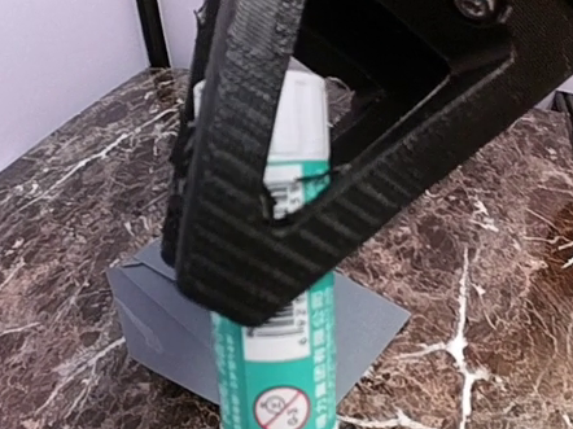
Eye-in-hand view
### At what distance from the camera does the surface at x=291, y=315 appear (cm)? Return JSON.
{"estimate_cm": 7.3}

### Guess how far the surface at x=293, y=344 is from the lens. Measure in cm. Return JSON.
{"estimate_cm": 7.4}

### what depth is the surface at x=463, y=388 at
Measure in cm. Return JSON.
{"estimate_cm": 25.8}

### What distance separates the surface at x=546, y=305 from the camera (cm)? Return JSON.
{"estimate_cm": 29.7}

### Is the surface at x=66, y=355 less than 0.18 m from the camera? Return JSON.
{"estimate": false}

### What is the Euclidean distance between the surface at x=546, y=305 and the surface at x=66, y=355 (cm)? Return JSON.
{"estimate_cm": 36.8}

